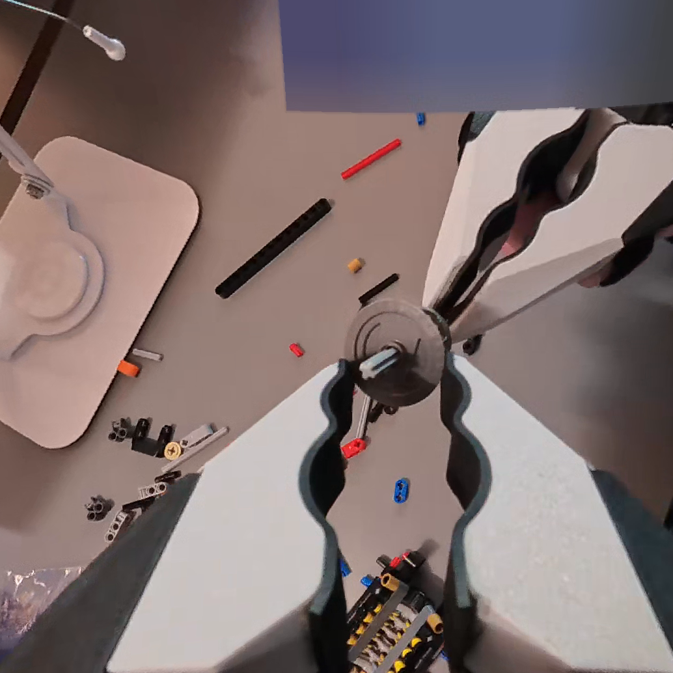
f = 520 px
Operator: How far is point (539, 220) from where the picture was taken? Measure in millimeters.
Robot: 165 mm
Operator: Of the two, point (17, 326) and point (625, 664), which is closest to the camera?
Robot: point (625, 664)
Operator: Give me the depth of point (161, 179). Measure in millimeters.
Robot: 450 mm
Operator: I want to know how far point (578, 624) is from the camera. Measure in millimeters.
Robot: 59 mm
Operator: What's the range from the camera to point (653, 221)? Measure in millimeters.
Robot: 160 mm
